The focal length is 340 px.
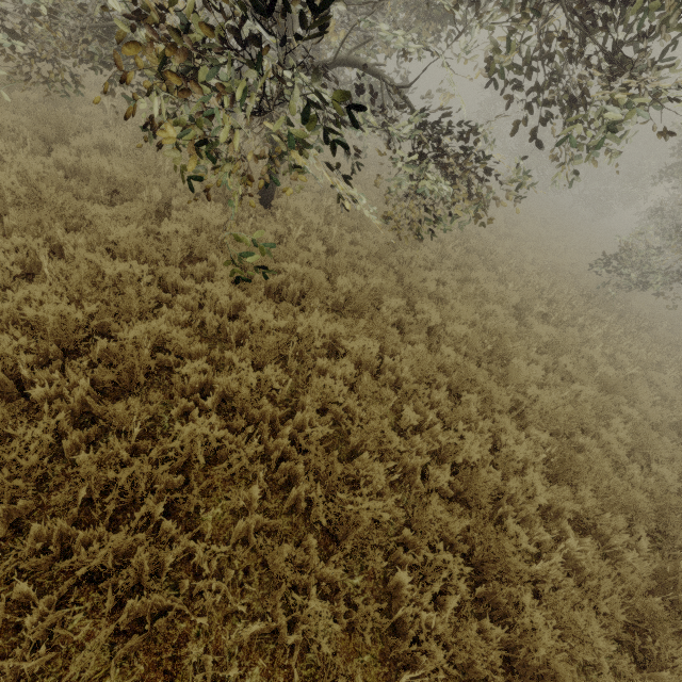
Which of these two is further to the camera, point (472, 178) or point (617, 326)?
point (617, 326)

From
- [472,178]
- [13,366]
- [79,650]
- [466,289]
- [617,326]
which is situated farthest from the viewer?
[617,326]

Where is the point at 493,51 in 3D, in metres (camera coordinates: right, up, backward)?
(1.93, 3.65, -4.30)

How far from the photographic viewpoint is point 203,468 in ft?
12.3

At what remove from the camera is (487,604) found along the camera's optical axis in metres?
3.80

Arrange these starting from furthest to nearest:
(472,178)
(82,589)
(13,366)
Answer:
(472,178), (13,366), (82,589)

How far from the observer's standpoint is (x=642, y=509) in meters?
5.45

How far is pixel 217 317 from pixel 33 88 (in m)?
9.37

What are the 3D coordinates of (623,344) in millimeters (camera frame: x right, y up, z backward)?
(8381, -110, -10102)

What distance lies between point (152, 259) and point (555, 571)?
7239 millimetres

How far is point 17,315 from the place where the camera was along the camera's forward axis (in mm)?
3816

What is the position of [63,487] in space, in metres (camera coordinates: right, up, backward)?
(-2.59, -1.37, -3.18)

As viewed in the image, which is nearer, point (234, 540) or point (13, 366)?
point (234, 540)

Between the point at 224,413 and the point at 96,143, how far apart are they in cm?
730

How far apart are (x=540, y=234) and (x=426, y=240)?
10.9 meters

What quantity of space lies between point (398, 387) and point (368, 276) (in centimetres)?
314

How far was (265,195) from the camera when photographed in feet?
28.2

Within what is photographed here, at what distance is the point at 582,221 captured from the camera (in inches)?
1309

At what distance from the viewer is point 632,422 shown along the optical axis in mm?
7574

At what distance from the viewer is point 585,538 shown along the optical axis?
15.1 feet

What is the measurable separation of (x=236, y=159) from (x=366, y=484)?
3940 millimetres

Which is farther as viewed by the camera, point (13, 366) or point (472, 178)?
point (472, 178)

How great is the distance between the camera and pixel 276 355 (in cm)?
502
